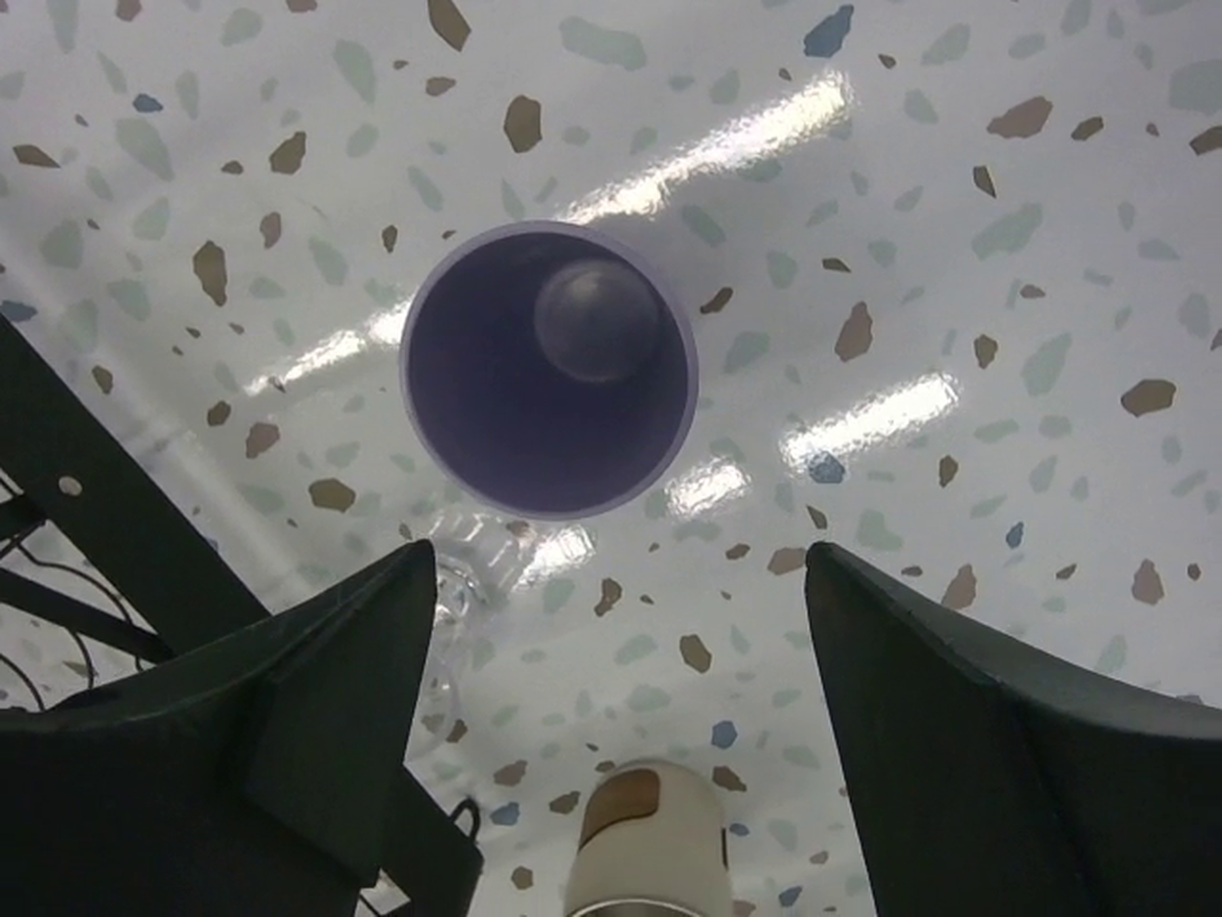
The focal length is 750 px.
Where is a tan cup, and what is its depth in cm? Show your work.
Position in the image: (659, 860)
Edges: (581, 838), (724, 838)
Size in pixels = 724 - 581 = 143 px
Physical size ≈ 6.2 cm
Distance from the camera = focal length × physical size / size in pixels = 750 × 6.2 / 143 = 32.5 cm
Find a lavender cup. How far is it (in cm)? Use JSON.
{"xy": [548, 369], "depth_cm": 29.6}
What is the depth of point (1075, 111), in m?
0.25
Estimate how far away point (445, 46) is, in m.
0.27
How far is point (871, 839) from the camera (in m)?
0.11
